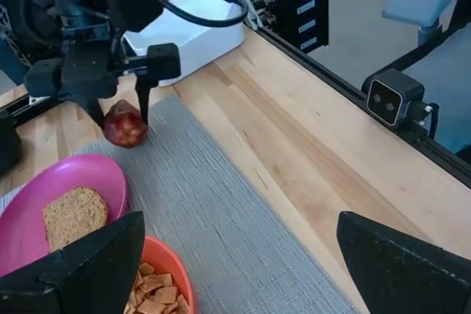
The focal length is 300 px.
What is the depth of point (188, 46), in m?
0.498
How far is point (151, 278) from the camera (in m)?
0.282
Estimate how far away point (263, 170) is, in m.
0.355
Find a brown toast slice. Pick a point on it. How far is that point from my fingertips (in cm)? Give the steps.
Where the fingertips would meet: pixel (243, 224), depth ≈ 11.0 cm
Brown toast slice: pixel (76, 214), depth ≈ 37.6 cm
Forward = object depth − fingertip depth = 37.6 − 11.0 = 26.6 cm
Right of the fingertips ≈ -18.3 cm
Down from the fingertips ≈ 3.5 cm
Straight-line distance = √(forward² + right² + down²) = √(26.6² + (-18.3)² + 3.5²) = 32.5 cm
